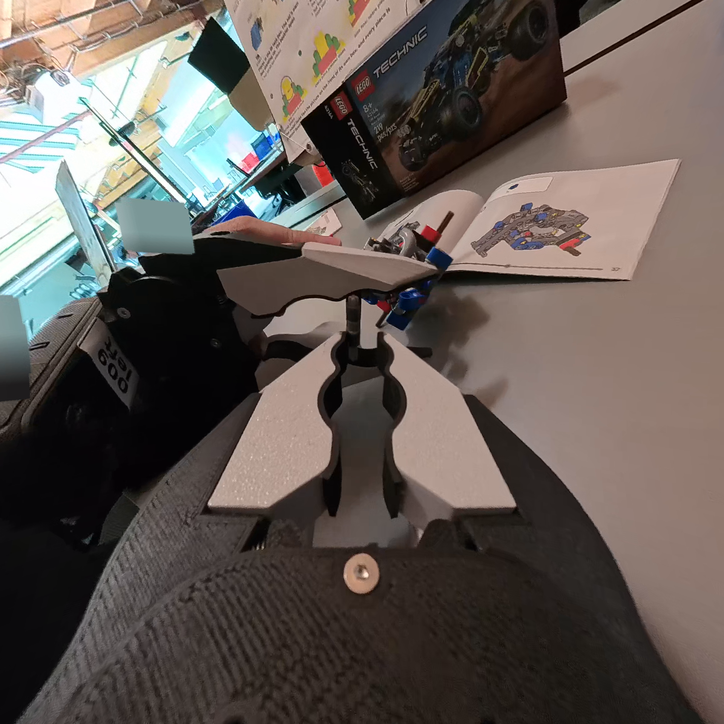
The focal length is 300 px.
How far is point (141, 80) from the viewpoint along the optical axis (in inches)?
186.35

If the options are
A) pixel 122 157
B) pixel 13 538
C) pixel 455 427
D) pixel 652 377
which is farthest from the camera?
pixel 122 157

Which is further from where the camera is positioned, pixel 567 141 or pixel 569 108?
pixel 569 108

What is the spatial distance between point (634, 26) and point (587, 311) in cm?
43.0

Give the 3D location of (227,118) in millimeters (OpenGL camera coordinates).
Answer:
(-2093, 3784, -4729)

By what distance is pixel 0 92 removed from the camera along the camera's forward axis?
3584 millimetres

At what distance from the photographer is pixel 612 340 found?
0.148 meters

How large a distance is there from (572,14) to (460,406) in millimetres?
2006

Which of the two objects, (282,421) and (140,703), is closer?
(140,703)

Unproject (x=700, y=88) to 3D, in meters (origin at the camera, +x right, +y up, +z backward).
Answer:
(0.244, 0.197, -0.219)

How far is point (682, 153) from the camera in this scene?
19.3 cm

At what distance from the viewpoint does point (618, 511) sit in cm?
11.1

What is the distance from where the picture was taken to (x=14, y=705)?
0.503 feet

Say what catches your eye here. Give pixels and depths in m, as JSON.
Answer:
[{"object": "open instruction booklet", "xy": [548, 219], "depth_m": 0.214}, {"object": "axle", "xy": [352, 313], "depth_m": 0.146}, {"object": "assembly", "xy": [407, 301], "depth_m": 0.165}, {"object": "grey table", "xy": [587, 391], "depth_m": 0.140}, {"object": "dark toy box", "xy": [450, 102], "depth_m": 0.329}]

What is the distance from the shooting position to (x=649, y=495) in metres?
0.108

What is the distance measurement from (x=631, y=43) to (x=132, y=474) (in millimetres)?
692

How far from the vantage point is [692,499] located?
0.335 ft

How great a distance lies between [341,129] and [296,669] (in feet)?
1.490
